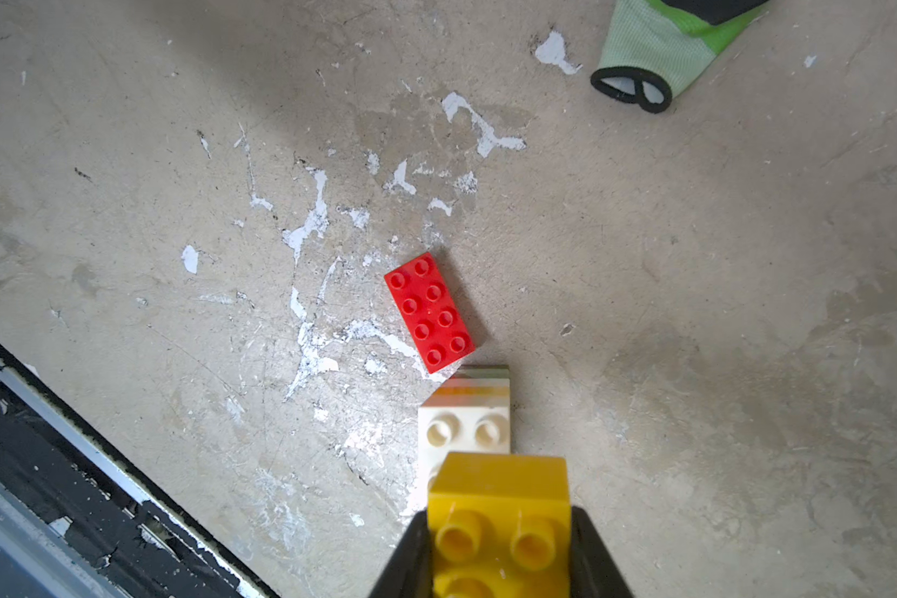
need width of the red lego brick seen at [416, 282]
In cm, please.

3.2 cm

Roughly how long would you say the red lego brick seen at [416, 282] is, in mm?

63 mm

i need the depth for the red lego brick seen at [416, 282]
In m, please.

0.223 m

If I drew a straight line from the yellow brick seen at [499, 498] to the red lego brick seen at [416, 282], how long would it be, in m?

0.162 m

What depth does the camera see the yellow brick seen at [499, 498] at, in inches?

3.1 in

